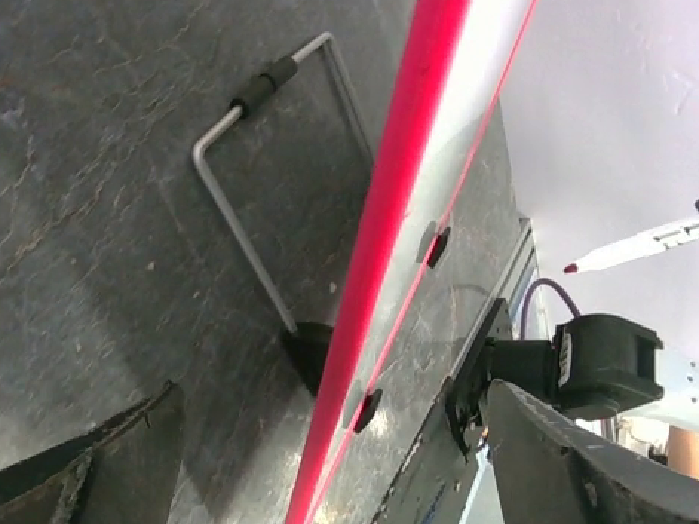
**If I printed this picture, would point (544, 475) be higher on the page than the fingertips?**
no

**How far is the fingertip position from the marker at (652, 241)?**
15.7 cm

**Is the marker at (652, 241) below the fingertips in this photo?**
no

